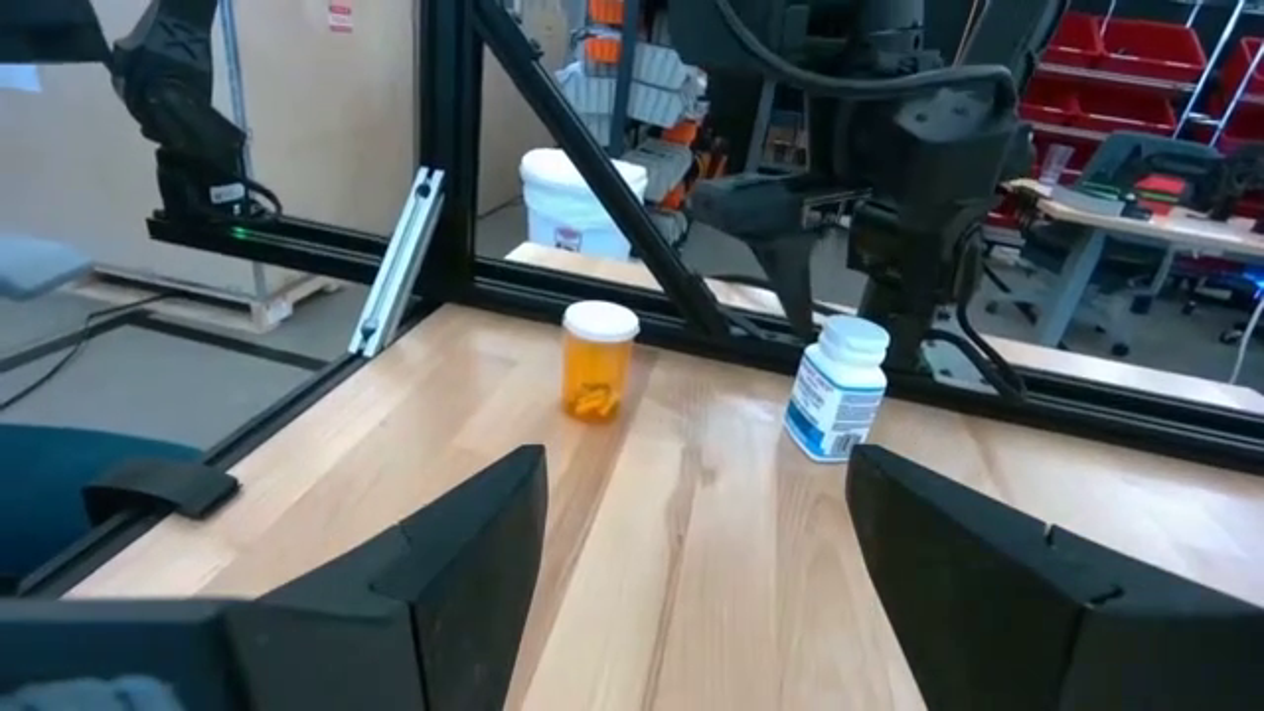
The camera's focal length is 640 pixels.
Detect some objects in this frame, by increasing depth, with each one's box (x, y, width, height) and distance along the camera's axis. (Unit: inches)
- white desk: [71, 306, 1193, 405]; 12.2 in
- orange pill bottle: [561, 300, 79, 123]; 14.8 in
- teal office chair: [0, 233, 91, 67]; 20.2 in
- white desk: [1007, 180, 257, 166]; 74.9 in
- white plastic bucket: [519, 148, 129, 113]; 83.1 in
- red storage bin: [1098, 18, 109, 65]; 139.3 in
- red storage bin: [1072, 87, 105, 49]; 144.1 in

